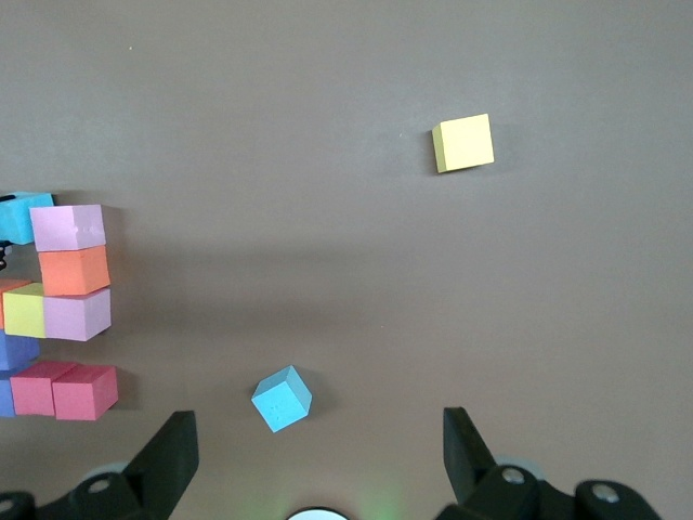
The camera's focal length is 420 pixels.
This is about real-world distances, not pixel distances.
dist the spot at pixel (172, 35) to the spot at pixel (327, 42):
0.211 m
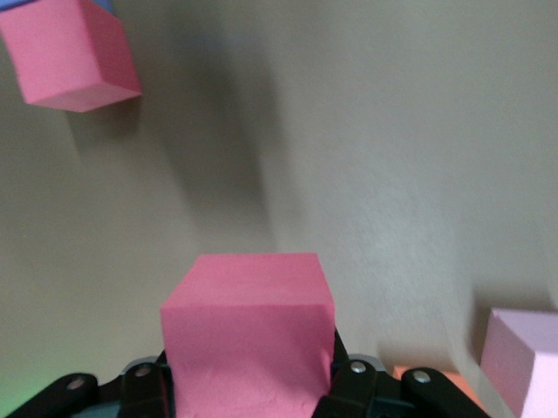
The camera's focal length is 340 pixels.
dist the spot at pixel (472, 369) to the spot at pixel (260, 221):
0.238 m
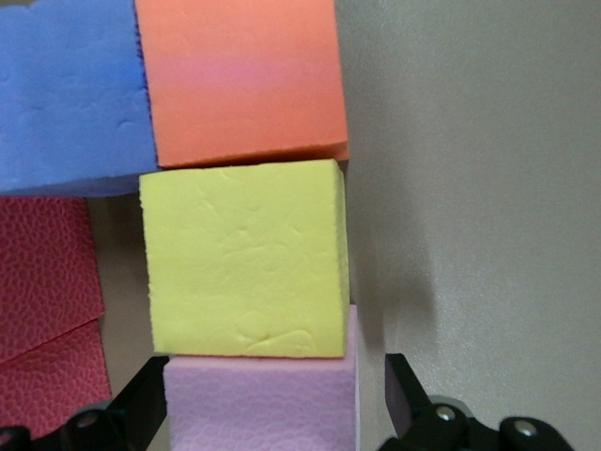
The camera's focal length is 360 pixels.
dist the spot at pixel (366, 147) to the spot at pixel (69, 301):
0.150 m
